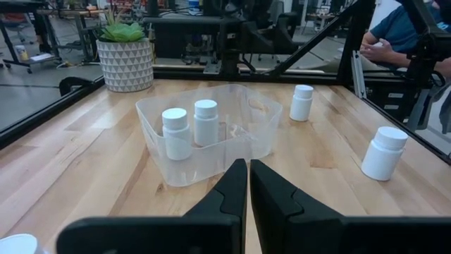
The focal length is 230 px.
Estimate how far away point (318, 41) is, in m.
0.704
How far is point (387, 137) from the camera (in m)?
0.307
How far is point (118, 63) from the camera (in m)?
0.597
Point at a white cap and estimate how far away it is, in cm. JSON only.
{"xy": [174, 116], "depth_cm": 31.6}
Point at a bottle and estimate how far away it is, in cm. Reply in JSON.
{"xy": [385, 149], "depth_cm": 31.3}
